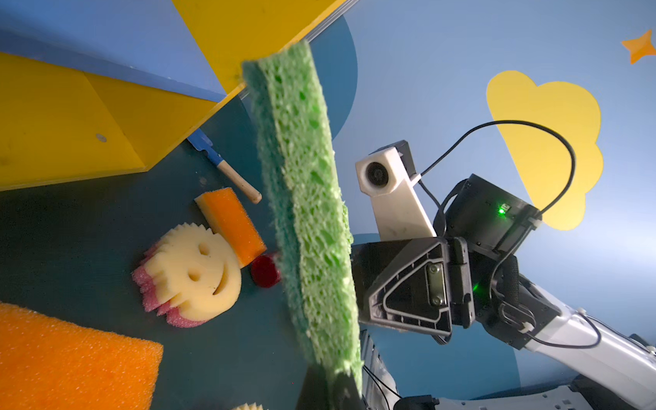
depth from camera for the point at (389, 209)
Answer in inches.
8.7 in or so.
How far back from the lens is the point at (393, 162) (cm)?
20.5 cm or so.
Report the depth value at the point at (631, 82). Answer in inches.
It's 21.7 in away.
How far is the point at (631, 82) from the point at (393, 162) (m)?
It's about 0.687 m.
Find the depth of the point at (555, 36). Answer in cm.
About 57.0 cm from the camera.
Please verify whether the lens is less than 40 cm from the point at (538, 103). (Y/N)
N
